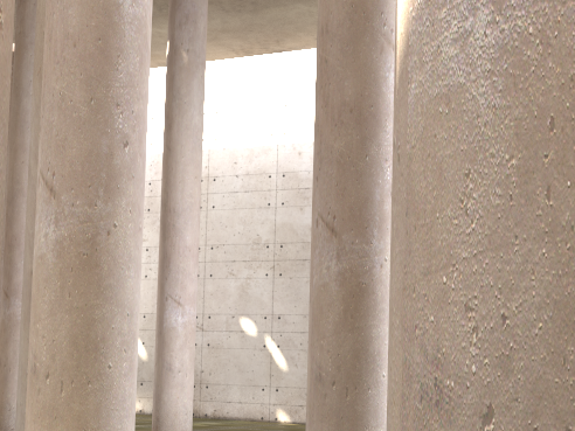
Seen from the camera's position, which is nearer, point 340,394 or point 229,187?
point 340,394

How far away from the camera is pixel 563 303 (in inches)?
105

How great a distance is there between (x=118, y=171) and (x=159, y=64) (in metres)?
24.3

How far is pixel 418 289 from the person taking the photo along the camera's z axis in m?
2.86

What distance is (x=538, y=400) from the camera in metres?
2.63

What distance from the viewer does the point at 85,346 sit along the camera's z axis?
7153 mm

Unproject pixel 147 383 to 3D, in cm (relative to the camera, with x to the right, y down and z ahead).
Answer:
(-434, 523, 3178)

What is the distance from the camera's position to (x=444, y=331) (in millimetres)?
2764

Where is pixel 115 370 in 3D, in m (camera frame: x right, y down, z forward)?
(-1.22, 1.10, 7.24)

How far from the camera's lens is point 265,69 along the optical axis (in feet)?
105

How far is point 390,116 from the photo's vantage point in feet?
30.4

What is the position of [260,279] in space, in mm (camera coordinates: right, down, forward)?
(-819, 1911, 30727)

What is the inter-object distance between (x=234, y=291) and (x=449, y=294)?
93.2 ft

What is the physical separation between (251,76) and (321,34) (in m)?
22.5

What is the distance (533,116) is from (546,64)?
0.45 ft

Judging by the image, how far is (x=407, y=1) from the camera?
3.07 metres

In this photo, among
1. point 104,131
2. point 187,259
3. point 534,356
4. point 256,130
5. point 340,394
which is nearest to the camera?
point 534,356

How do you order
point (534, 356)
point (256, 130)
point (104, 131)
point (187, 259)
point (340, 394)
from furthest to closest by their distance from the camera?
point (256, 130), point (187, 259), point (340, 394), point (104, 131), point (534, 356)

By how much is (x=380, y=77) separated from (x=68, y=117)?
3056 mm

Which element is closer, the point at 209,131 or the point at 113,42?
the point at 113,42

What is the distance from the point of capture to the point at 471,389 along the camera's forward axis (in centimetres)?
269

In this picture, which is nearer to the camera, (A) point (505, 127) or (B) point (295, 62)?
(A) point (505, 127)

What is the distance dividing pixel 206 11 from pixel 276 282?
36.6 ft
